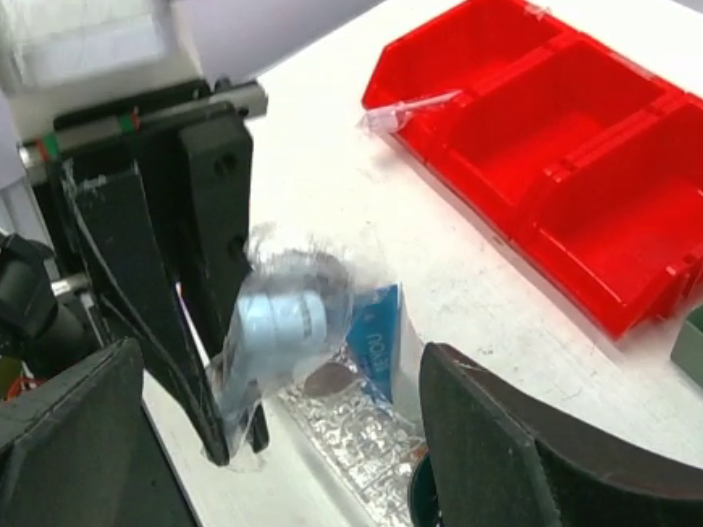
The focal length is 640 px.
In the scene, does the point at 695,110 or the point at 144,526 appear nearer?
the point at 144,526

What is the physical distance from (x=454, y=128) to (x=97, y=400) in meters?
0.524

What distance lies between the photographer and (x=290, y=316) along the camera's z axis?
0.489ft

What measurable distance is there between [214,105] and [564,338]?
405 mm

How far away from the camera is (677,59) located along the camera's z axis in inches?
26.75

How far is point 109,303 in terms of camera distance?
22.3 centimetres

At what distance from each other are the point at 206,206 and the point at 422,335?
0.374m

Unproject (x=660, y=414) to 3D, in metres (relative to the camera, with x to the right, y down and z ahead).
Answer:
(0.221, 0.109, 0.475)

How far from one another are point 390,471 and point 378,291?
0.166 meters

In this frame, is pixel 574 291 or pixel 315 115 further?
pixel 315 115

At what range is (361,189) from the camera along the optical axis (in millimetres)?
656

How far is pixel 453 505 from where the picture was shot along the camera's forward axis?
122 millimetres

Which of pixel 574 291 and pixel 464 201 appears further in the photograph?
pixel 464 201

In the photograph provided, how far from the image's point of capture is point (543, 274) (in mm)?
559

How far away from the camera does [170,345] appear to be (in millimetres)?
209

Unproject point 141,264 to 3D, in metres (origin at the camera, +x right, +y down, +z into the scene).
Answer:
(-0.066, 0.000, 0.195)

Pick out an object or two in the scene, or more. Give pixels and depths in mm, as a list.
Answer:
- tray (383, 448): 493 mm
- toothbrush (291, 314): 149 mm

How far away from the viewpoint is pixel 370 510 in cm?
46.8
